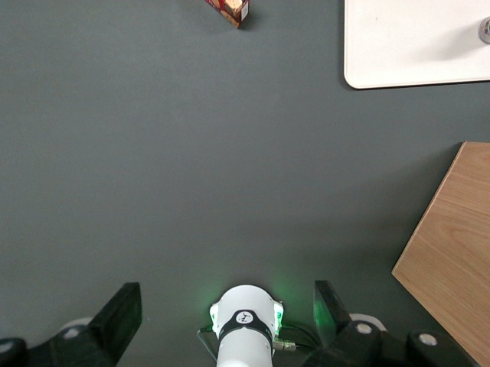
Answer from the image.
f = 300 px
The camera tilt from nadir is 13°.
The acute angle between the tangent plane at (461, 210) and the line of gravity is 3°.
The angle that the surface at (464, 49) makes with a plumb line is 90°.
